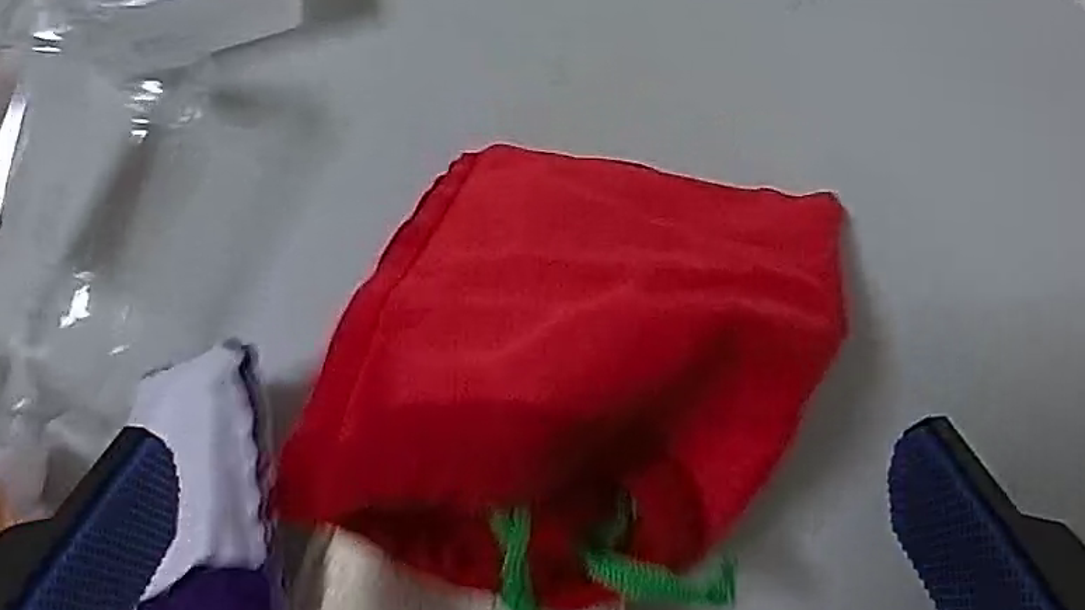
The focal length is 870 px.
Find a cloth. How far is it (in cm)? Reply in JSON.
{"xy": [600, 351], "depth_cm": 12.6}
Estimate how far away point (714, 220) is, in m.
0.179
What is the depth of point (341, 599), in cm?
13.9
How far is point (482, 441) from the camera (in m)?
0.119
